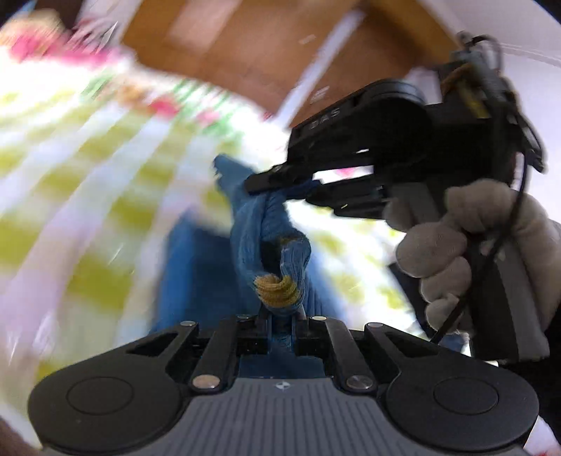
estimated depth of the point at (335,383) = 6.2 cm
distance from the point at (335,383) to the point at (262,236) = 12.0 cm
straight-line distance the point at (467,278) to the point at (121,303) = 23.7 cm
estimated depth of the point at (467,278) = 10.2 cm
